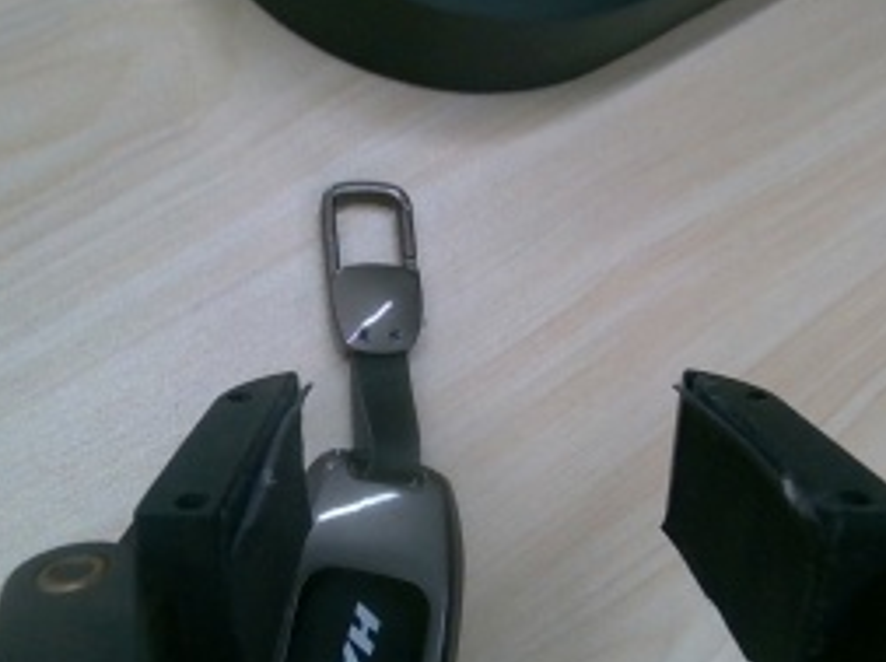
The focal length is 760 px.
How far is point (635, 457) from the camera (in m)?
0.182
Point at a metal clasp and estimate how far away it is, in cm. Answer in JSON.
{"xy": [372, 288], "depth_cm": 16.8}
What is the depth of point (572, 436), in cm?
18.0
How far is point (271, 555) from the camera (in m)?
0.087
